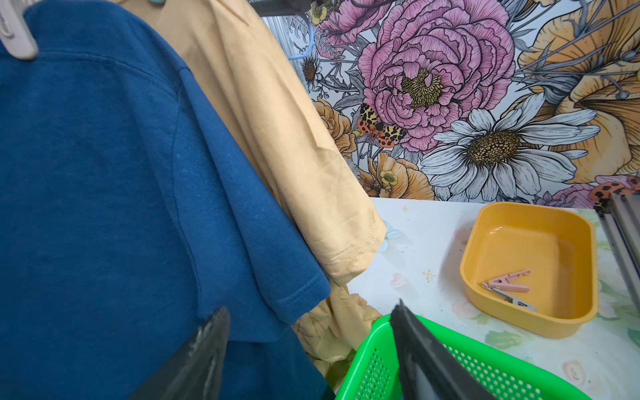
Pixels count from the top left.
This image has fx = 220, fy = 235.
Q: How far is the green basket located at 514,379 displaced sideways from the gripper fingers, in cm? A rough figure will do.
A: right: 24 cm
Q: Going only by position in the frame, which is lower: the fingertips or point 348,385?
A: point 348,385
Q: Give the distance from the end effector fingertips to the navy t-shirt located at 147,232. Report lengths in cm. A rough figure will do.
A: 18 cm
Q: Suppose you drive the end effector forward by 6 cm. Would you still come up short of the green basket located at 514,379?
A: yes
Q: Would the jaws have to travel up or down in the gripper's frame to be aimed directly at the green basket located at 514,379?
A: down
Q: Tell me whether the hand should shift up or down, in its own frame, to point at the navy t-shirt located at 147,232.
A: down
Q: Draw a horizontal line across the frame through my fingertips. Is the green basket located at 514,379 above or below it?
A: below
